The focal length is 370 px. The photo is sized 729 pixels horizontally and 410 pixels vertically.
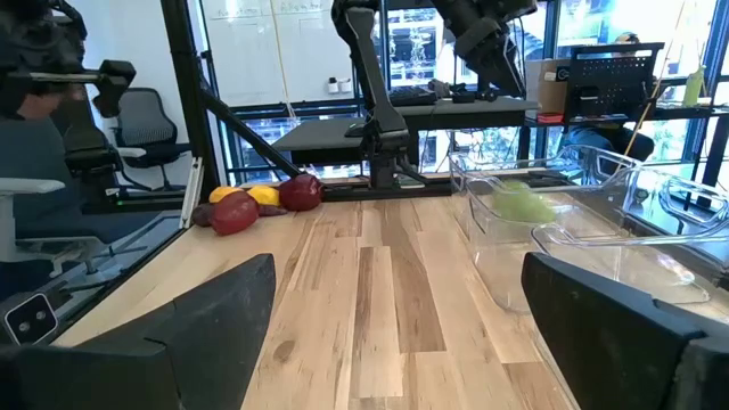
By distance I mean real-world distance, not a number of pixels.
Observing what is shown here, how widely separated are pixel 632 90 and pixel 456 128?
69.93 inches

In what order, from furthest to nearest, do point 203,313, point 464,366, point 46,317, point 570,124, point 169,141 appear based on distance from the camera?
point 169,141 → point 570,124 → point 46,317 → point 464,366 → point 203,313

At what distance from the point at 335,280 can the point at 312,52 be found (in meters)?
3.015

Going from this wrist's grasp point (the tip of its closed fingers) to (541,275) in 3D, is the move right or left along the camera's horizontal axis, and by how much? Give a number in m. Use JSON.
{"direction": "right", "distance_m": 0.034}

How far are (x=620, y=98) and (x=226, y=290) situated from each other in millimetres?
2677

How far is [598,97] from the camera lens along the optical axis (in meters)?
2.163

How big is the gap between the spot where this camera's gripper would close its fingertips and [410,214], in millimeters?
568

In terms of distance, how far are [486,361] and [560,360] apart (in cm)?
25.8

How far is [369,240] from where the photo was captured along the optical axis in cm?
57.5

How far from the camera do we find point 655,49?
2.103m

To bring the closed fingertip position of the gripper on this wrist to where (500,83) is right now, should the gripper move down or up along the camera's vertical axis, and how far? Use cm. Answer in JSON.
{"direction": "up", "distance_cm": 17.7}

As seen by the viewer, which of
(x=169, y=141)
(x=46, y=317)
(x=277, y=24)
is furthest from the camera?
(x=169, y=141)

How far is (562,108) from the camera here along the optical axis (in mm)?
2268

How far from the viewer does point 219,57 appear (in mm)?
3107

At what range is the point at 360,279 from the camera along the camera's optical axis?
1.533ft

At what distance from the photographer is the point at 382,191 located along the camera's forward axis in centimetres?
76.3

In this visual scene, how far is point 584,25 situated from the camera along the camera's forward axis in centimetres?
292.4

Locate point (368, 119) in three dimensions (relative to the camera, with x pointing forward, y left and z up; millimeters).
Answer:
(736, 8, 173)

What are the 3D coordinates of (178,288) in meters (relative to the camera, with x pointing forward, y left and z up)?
(0.469, 0.247, -0.105)

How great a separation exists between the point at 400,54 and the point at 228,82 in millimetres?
1522

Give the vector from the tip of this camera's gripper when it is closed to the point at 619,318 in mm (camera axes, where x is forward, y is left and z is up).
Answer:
(-38, -37, -3)

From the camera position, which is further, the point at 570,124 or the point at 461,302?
the point at 570,124

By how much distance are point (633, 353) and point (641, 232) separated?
0.579 metres

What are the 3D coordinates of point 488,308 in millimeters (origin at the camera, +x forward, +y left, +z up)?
(397, -124, -109)

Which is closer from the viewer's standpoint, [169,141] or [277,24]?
[277,24]

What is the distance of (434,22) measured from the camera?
3196mm

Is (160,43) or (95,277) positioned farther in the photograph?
(160,43)
